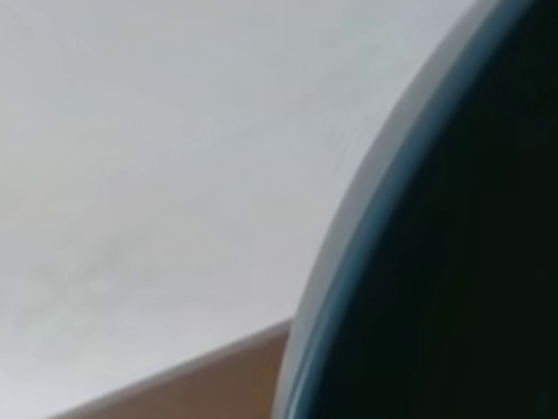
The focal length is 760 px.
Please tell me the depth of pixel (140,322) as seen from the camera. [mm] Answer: It's 566 mm away.
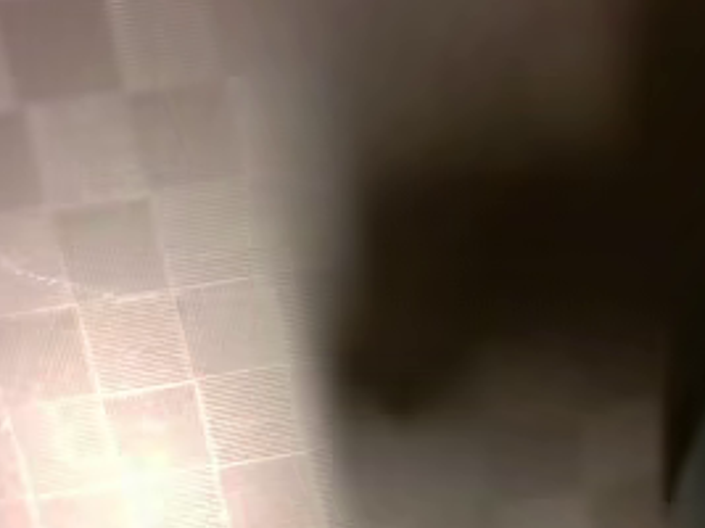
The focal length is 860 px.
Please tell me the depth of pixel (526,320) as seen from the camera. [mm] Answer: It's 112 mm away.
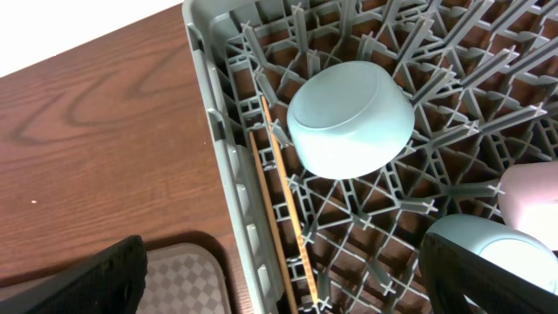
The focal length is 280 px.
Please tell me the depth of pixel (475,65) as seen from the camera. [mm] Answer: It's 314 mm away.
